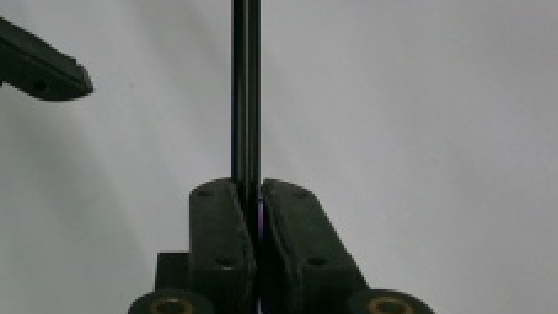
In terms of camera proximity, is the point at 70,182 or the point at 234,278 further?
the point at 70,182

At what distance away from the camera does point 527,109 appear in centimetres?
21.9

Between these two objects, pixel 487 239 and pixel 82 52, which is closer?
pixel 487 239

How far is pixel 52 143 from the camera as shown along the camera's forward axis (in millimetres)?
217

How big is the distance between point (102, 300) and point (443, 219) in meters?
0.132

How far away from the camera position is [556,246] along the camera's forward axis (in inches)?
7.93

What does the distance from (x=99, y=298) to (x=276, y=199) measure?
0.426ft

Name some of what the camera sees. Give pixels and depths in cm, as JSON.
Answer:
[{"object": "stick", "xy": [247, 45], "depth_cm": 9.2}]

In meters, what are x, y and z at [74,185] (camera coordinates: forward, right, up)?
(0.211, -0.084, -0.011)

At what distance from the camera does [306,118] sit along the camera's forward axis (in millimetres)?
220

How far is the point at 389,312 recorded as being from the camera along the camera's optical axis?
0.071 metres

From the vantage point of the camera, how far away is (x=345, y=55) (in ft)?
0.750

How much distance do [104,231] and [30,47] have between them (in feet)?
0.330

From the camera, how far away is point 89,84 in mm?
129

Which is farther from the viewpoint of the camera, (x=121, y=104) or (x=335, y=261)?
(x=121, y=104)

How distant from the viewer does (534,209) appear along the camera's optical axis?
0.676ft

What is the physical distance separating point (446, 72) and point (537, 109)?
0.116ft

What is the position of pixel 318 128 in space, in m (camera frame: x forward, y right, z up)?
(0.218, 0.015, 0.011)
